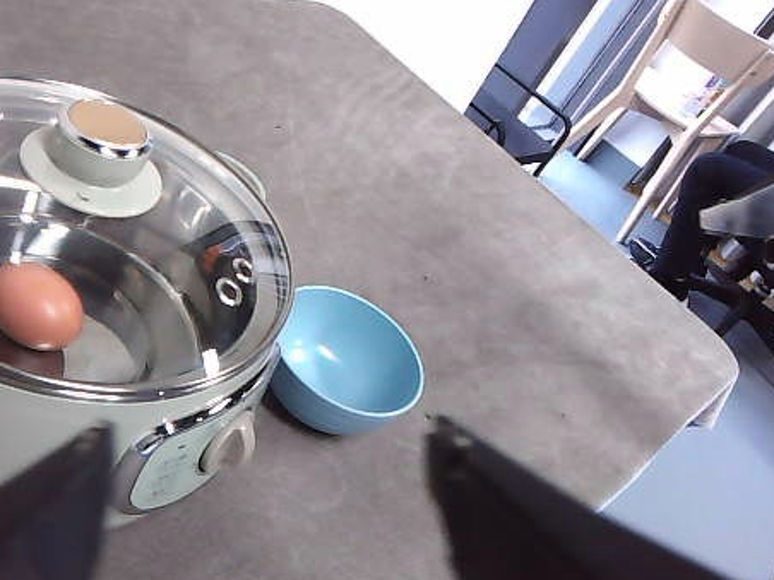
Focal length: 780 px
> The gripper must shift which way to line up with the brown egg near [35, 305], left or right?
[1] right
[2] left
2
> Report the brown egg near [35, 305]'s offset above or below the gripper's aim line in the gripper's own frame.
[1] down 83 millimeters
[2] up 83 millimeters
1
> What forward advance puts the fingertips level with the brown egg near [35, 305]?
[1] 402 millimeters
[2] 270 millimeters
2
